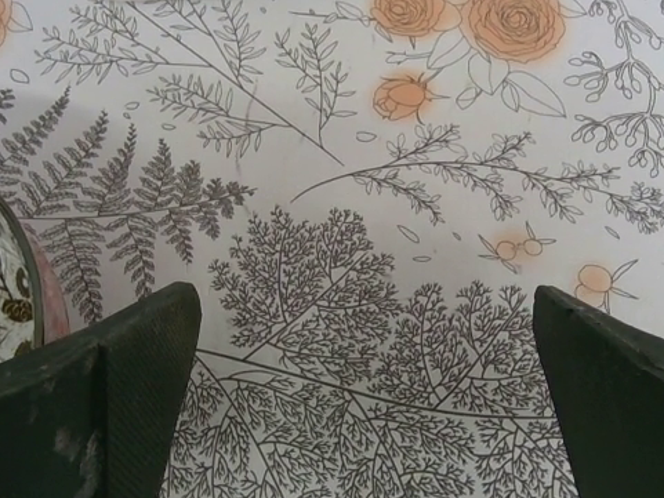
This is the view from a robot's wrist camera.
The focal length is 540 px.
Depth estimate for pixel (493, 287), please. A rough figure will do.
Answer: 178 mm
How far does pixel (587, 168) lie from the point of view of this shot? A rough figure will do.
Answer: 186 mm
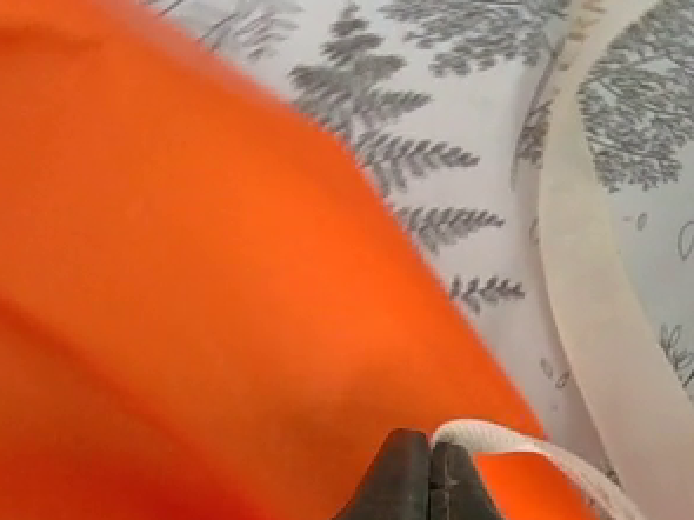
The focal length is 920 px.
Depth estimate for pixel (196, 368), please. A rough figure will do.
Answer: 166 mm
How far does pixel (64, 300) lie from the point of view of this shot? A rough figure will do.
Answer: 169 mm
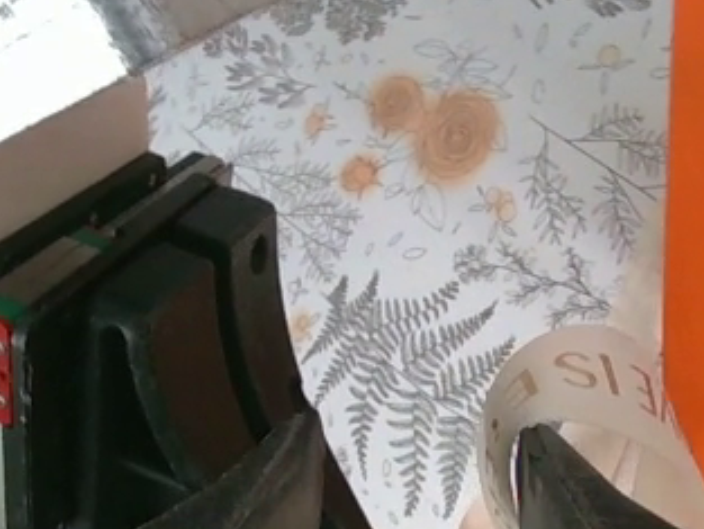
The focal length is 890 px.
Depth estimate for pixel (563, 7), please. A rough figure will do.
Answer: 390 mm
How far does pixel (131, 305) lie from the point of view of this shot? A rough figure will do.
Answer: 140 mm
